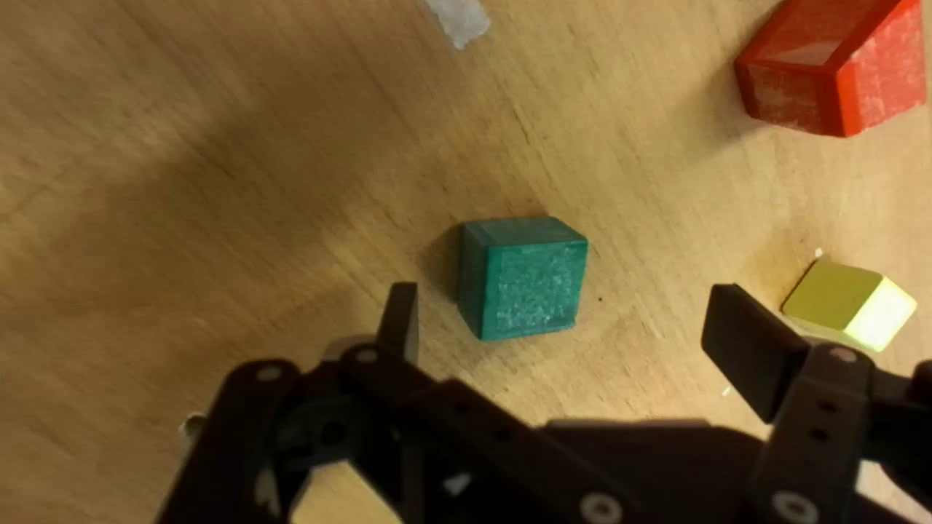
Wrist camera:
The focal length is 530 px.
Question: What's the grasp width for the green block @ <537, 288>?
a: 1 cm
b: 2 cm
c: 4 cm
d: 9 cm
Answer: c

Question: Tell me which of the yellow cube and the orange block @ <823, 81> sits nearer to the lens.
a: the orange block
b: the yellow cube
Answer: a

